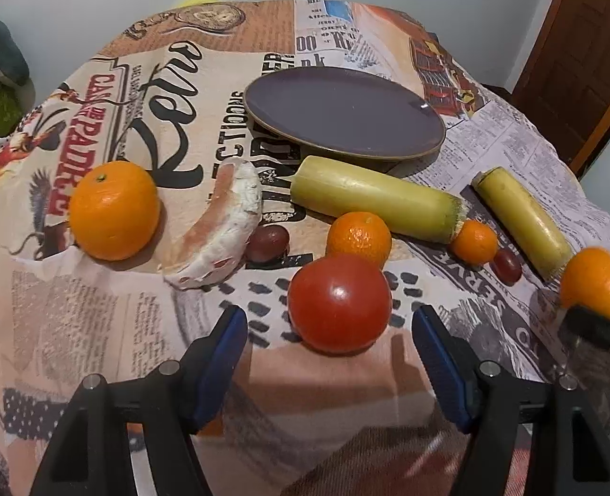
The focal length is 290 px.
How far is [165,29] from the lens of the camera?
0.33m

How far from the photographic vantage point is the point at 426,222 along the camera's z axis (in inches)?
6.60

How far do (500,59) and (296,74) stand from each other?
6.828 ft

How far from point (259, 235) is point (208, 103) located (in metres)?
0.18

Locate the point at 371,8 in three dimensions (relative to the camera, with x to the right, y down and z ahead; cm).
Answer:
(12.5, -49.0, 43.4)

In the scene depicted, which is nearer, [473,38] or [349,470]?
[349,470]

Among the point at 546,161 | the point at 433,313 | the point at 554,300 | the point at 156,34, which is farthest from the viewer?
the point at 156,34

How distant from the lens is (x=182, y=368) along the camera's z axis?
0.248 feet

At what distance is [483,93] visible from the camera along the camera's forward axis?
33.1cm

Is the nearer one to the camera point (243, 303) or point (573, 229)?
point (243, 303)

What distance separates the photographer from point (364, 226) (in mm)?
154

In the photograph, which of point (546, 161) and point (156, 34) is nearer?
point (546, 161)

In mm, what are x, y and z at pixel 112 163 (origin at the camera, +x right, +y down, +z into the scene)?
(-129, -53, 157)

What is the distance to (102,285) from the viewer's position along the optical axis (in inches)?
5.89

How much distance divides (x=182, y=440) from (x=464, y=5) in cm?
191.8

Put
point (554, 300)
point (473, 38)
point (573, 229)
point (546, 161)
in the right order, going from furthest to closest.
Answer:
point (473, 38)
point (546, 161)
point (573, 229)
point (554, 300)

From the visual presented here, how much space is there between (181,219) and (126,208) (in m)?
0.04

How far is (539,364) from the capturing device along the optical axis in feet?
0.44

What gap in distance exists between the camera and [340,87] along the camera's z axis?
284 mm

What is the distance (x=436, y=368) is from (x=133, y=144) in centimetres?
27.1

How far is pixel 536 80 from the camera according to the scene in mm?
1290

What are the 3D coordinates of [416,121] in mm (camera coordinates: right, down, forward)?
(110, -126, 255)

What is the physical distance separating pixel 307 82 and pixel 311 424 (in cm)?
31.0
